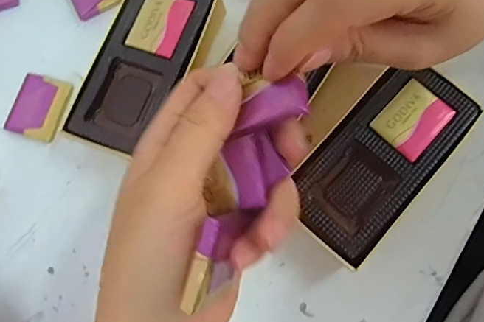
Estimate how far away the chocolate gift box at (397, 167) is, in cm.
25.9
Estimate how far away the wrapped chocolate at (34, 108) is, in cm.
28.9
